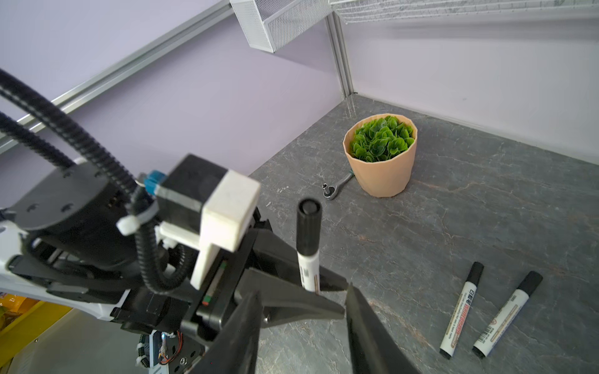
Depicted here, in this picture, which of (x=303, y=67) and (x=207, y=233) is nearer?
(x=207, y=233)

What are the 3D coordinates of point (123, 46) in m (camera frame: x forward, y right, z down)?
(0.449, -0.385, -0.267)

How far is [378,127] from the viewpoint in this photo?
0.429 meters

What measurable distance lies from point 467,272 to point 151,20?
75.7 cm

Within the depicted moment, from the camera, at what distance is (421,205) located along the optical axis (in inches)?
16.58

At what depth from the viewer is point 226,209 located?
10.7 centimetres

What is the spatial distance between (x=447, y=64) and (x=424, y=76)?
6.4cm

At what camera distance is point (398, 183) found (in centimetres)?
42.1

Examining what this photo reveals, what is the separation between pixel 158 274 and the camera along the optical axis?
0.134m

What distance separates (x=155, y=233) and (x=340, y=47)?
76.7 centimetres

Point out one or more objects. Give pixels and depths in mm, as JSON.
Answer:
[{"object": "ratchet wrench", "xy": [337, 186], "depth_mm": 522}]

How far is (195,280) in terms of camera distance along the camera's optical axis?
0.147 meters

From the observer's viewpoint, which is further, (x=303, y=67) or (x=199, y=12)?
(x=303, y=67)

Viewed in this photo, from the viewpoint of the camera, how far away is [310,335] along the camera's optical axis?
0.353 meters

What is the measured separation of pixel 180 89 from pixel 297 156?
14.02 inches

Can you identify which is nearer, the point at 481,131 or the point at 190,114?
the point at 481,131

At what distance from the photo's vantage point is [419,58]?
0.530 metres

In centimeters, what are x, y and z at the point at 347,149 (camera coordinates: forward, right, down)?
(43.7, 9.3, -5.9)
